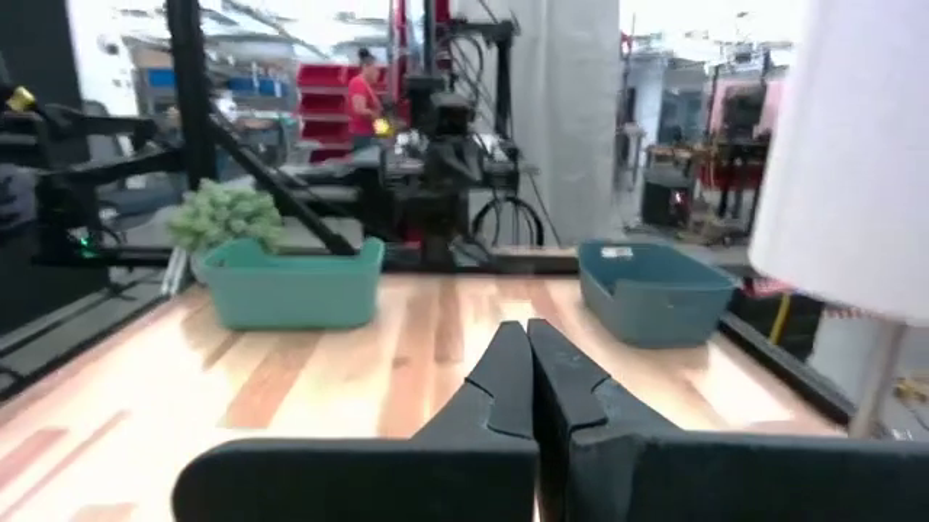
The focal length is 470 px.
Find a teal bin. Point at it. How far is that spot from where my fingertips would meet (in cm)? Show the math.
Where the fingertips would meet: pixel (515, 343), depth ≈ 10.9 cm
Teal bin: pixel (279, 292), depth ≈ 53.7 cm
Forward = object depth - fingertip depth = 53.7 - 10.9 = 42.8 cm
Right of the fingertips ≈ -22.9 cm
Down from the fingertips ≈ 1.4 cm
Distance = sqrt(forward^2 + right^2 + down^2) = sqrt(42.8^2 + (-22.9)^2 + 1.4^2) = 48.6 cm
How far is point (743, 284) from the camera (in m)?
2.125
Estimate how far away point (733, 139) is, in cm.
394.8
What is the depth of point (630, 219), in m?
4.787
